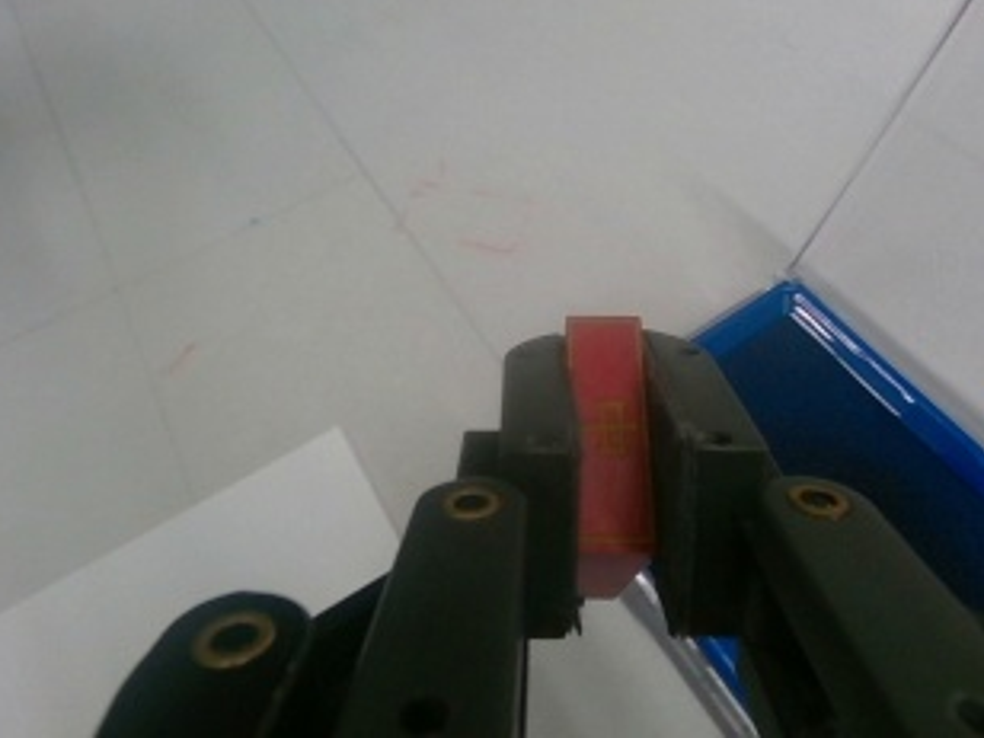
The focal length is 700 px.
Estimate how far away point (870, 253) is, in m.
0.214
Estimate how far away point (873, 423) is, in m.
0.168
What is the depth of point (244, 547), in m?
0.179
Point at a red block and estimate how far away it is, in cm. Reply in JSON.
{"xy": [602, 340], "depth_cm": 11.0}
